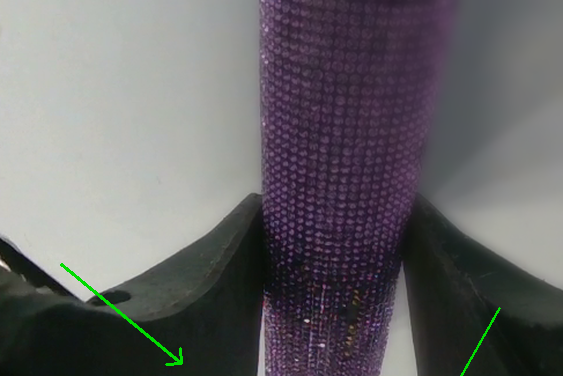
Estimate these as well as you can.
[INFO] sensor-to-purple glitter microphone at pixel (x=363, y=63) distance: 8.9 cm
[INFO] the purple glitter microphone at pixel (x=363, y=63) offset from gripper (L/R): 0.5 cm to the right
